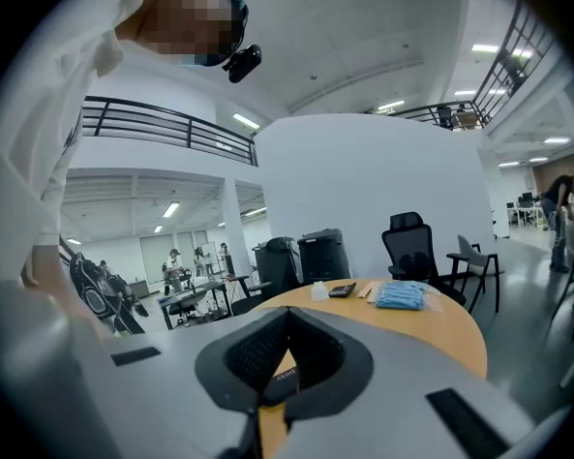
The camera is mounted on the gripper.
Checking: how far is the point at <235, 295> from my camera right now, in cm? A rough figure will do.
The point at <235, 295> sits 320 cm from the camera.
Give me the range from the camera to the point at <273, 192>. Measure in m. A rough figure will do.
From where the picture was taken, the point at <273, 192> is about 2.85 m away.
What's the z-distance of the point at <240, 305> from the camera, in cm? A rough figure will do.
Along the camera's viewing axis, the point at <240, 305> is 140 cm out.
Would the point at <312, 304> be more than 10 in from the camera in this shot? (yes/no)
yes
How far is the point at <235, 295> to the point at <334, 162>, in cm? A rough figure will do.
Taking depth into account, the point at <235, 295> and the point at <334, 162> are 347 cm apart.
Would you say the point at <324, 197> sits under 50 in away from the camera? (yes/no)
no
